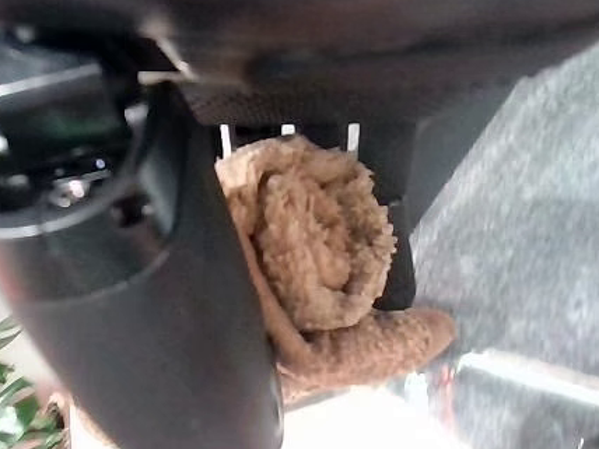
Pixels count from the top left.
From where this photo was taken, how far away is pixel (472, 101)? (Unit: m) Format: JSON
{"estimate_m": 0.076}
From where this photo was taken, how far away is pixel (360, 32)? (Unit: m) Format: JSON
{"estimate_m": 0.050}
From where this photo was taken, how far away is pixel (185, 382)? (Unit: m) Format: JSON
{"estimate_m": 0.069}
From where this photo was taken, how far away is pixel (217, 301)? (Unit: m) Format: JSON
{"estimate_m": 0.067}
From where this photo was taken, how far away is pixel (238, 259)? (Unit: m) Format: JSON
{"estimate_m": 0.072}
From where this photo was taken, how far away is pixel (198, 203)? (Unit: m) Format: JSON
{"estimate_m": 0.060}
